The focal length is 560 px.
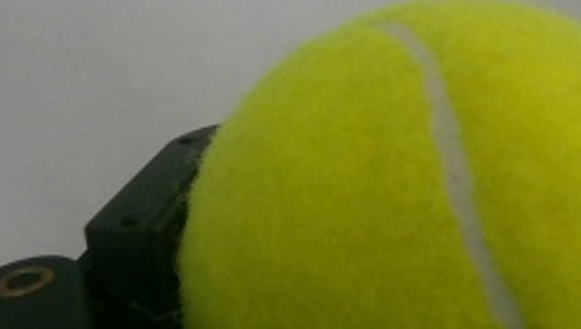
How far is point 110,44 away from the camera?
0.506 feet

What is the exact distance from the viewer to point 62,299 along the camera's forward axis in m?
0.072

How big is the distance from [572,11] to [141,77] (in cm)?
11.1

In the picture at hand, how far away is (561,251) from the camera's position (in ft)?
0.159

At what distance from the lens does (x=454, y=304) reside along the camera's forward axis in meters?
0.049

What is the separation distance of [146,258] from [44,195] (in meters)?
0.084

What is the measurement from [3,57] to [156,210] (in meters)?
0.103

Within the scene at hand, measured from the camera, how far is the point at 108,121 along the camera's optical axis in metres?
0.150

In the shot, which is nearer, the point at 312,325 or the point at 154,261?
the point at 312,325

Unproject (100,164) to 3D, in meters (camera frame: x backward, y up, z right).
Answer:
(-0.148, 0.000, -0.046)

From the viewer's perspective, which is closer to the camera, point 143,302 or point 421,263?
point 421,263

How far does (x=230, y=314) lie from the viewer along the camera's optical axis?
0.060m

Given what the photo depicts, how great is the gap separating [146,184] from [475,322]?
2.19 inches

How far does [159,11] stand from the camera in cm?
15.3

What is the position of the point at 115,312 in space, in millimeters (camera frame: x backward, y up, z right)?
(-81, -20, -23)

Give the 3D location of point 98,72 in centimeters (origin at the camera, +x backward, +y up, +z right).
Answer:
(-15.3, 2.4, -4.8)

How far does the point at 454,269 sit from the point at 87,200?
0.382ft

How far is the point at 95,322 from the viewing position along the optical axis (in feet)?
0.239

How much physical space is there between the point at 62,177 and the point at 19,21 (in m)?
0.045

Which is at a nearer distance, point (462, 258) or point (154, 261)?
point (462, 258)

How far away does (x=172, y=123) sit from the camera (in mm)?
146
